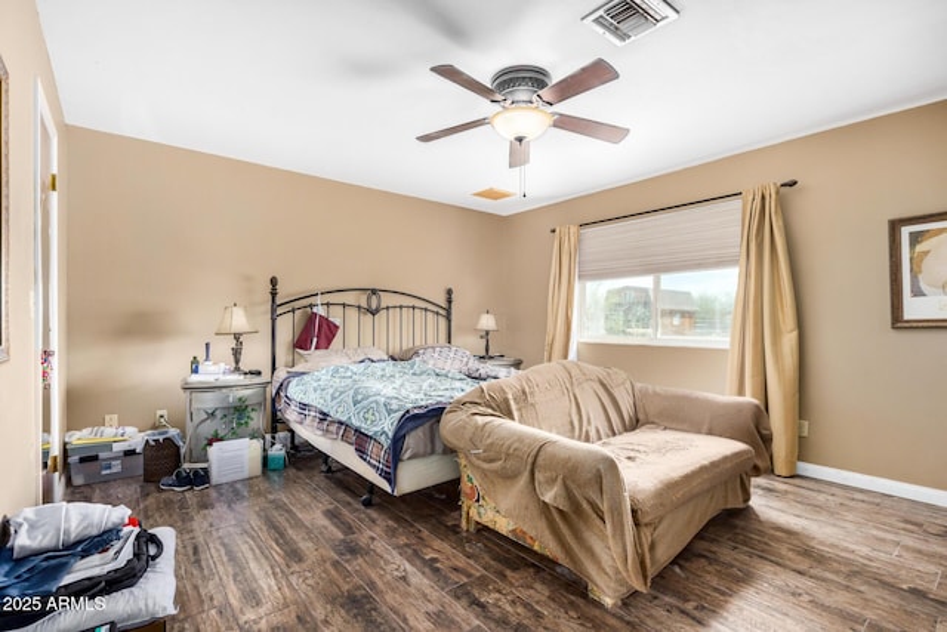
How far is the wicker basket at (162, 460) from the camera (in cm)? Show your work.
Edge pixels: (156, 439), (156, 484)
True size parallel to the image plane ~ 31.9 cm
Apparent size = 484 - 439 = 45 px
Focal length ~ 460 px
Distance = focal length * true size / apparent size = 460 * 31.9 / 45 = 326.1 cm
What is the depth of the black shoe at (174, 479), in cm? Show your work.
Edge pixels: (159, 482), (192, 482)
True size parallel to the image plane ~ 23.2 cm
Apparent size = 192 - 159 = 33 px
Distance = focal length * true size / apparent size = 460 * 23.2 / 33 = 323.4 cm
